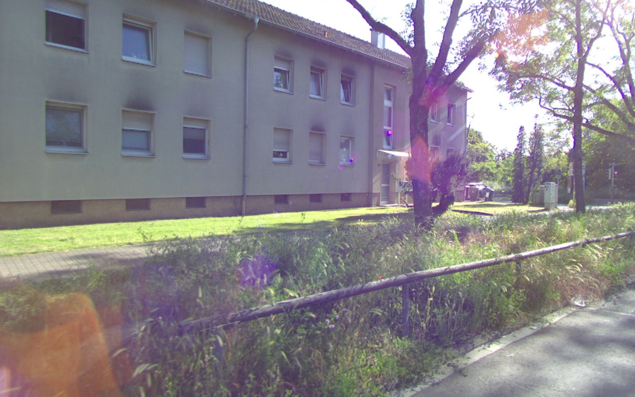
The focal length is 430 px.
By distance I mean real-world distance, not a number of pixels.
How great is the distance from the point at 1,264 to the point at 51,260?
69 centimetres

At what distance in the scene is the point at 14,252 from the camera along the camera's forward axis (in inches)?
294

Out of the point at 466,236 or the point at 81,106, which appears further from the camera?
the point at 81,106

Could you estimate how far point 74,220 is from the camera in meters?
11.9

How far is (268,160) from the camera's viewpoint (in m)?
16.7

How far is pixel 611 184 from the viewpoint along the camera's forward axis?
49.1m

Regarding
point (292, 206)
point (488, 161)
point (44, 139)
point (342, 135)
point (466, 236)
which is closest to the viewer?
point (466, 236)

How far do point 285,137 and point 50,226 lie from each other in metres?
9.31

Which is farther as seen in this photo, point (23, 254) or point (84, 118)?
point (84, 118)

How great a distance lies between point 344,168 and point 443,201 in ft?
15.2

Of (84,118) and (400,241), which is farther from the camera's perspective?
(84,118)

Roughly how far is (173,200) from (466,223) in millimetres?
9255

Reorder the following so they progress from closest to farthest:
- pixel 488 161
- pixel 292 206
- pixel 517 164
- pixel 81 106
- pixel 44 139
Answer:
pixel 44 139, pixel 81 106, pixel 292 206, pixel 517 164, pixel 488 161

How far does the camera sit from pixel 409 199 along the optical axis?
24.0 meters

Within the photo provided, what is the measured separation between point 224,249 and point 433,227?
12.3ft

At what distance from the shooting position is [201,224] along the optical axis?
11737 millimetres

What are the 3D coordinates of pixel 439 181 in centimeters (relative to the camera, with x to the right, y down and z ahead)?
(542, -71, 1915)

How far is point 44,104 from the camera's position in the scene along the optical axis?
444 inches

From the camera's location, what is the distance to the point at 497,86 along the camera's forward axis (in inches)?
847

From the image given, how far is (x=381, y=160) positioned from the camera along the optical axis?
21.5 m

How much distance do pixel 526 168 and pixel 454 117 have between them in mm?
6025

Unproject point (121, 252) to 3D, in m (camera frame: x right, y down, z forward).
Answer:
(-3.56, 0.94, 7.76)

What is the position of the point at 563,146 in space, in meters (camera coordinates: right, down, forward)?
(28.85, -5.98, 50.87)
